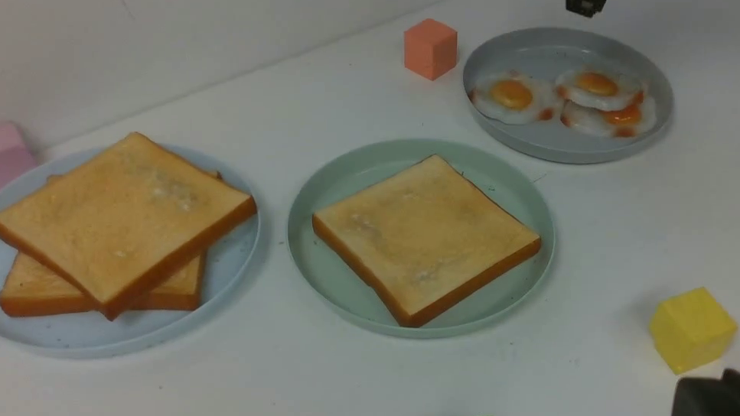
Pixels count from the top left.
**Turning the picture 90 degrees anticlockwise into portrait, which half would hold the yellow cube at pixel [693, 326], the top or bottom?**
top

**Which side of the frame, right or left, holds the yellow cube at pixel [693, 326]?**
right

